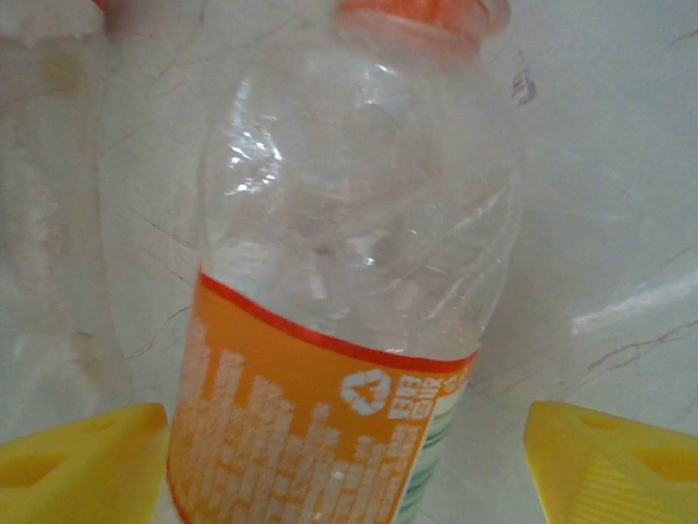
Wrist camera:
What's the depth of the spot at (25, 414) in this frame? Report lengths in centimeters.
around 14.2 cm
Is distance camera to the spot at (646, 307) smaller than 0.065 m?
no
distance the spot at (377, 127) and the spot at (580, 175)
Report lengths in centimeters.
around 4.8 cm
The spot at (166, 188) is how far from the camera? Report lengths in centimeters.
around 11.9 cm
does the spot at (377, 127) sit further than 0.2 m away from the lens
no
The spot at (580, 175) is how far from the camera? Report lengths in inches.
around 3.9 in
